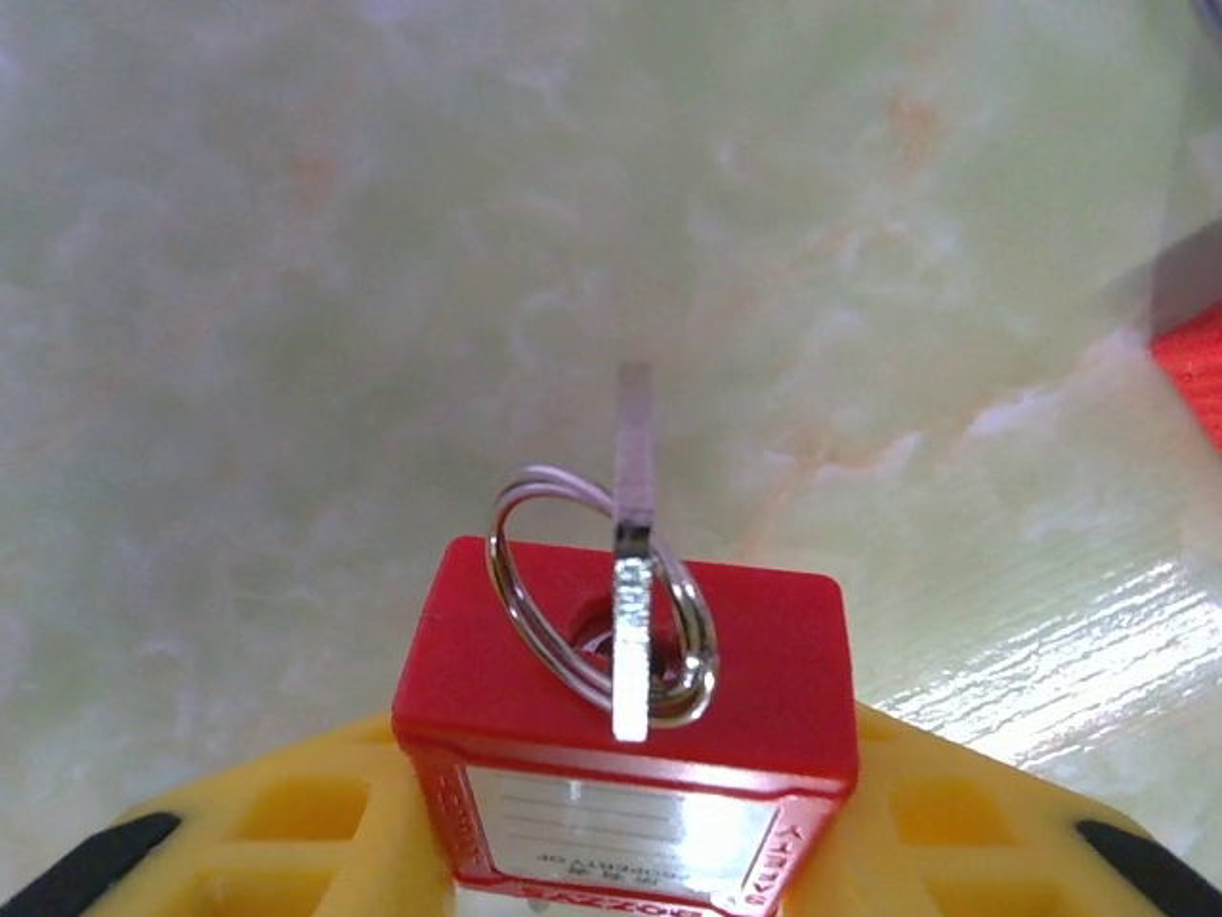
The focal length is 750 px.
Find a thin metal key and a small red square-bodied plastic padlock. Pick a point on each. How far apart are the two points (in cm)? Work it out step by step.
Thin metal key: at (634, 411), depth ~ 15.1 cm
Small red square-bodied plastic padlock: at (697, 820), depth ~ 6.6 cm
Difference across the image ~ 4.1 cm
Depth difference = 15.1 - 6.6 = 8.5 cm
Total distance = sqrt(difference across the image**2 + depth difference**2) = sqrt(4.1**2 + 8.5**2) = 9.4 cm
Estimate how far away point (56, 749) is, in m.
0.18
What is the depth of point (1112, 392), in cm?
13.9
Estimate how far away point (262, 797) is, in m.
0.07
